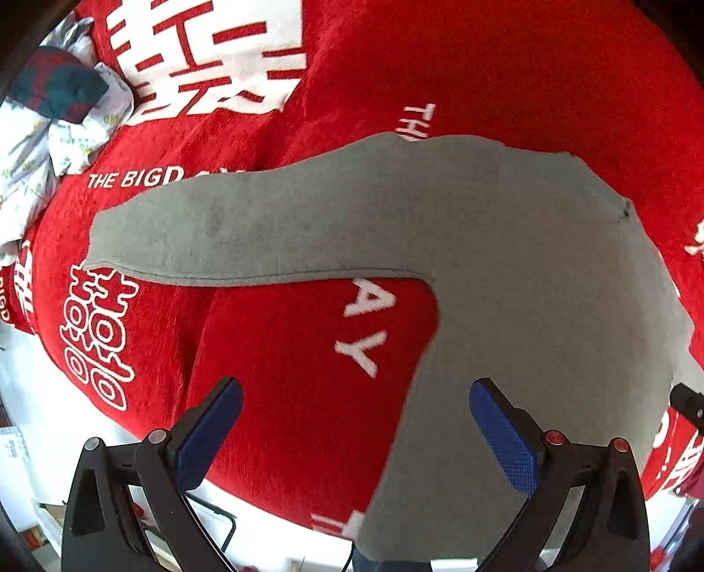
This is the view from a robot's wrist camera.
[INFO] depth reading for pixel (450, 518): 17 centimeters
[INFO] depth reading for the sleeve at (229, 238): 23 centimeters
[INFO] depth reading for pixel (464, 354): 19 centimeters
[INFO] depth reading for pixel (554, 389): 18 centimeters
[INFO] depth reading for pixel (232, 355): 22 centimeters
